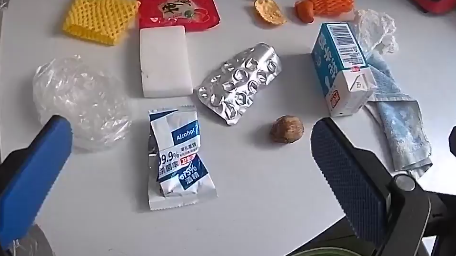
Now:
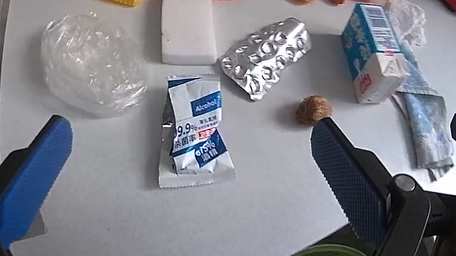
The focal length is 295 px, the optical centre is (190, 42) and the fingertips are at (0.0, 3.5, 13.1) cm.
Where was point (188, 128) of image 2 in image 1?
[171, 156]
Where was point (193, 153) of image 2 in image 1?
[177, 177]
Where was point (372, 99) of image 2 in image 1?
[344, 112]
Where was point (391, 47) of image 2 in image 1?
[358, 63]
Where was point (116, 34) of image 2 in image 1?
[100, 73]
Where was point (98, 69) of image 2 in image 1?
[86, 109]
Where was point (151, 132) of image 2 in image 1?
[139, 162]
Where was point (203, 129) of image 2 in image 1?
[185, 155]
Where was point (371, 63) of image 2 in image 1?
[339, 80]
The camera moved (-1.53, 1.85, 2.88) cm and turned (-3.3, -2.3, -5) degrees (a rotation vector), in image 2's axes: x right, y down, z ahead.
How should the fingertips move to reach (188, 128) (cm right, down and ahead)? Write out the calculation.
Same point in image 1: (171, 156)
Lens distortion: too large to triangulate
Estimated depth ≈ 25.8 cm
Right of the camera ≈ -0.2 cm
Down from the camera ≈ 7.7 cm
Offset = (right, down, depth) − fingertips = (-0.2, 7.7, 25.8) − (0.0, 3.5, 13.1) = (-0.2, 4.2, 12.7) cm
If I closed now, would that point be between the fingertips? no
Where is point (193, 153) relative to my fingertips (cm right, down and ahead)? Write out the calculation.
Same point in image 1: (177, 177)
Lens distortion: too large to triangulate
Estimated depth ≈ 24.5 cm
Right of the camera ≈ 0.3 cm
Down from the camera ≈ 9.7 cm
Offset = (right, down, depth) − fingertips = (0.3, 9.7, 24.5) − (0.0, 3.5, 13.1) = (0.3, 6.2, 11.4) cm
If I closed now, would that point be between the fingertips? no
